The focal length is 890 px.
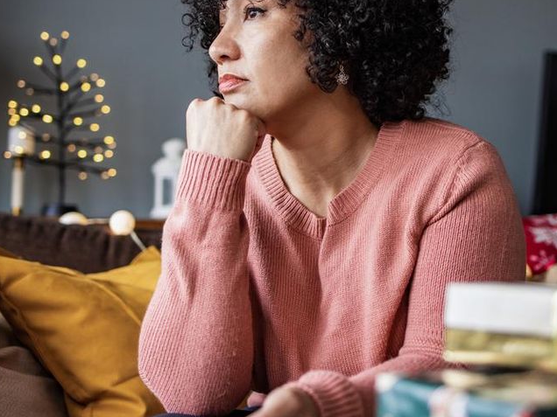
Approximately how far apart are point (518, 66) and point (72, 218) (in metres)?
2.17

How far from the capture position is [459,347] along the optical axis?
0.56 m

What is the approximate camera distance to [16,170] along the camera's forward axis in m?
3.01

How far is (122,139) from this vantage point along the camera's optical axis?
3.34 m

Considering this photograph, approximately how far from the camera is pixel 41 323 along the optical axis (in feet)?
4.60

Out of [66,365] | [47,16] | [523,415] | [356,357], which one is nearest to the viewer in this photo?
[523,415]

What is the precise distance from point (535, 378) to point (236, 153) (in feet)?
2.20

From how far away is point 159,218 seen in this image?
3084 mm

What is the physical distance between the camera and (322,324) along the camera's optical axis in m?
1.20

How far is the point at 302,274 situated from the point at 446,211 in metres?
0.22

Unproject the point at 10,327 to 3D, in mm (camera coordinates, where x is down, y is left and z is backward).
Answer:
(185, 418, -1434)

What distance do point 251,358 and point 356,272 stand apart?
18 cm

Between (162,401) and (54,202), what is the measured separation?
2.26 m

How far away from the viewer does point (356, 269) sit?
119 cm

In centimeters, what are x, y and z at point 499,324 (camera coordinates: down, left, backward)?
(7, -13, -54)

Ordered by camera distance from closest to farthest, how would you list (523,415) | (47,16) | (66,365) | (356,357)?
(523,415), (356,357), (66,365), (47,16)

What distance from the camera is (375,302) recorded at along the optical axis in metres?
1.14

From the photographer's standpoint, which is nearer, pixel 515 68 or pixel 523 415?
pixel 523 415

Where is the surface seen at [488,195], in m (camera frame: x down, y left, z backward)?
(-0.02, -0.27, -1.13)

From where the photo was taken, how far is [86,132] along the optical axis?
330cm

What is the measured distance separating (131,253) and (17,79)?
65.1 inches

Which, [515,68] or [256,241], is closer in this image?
[256,241]
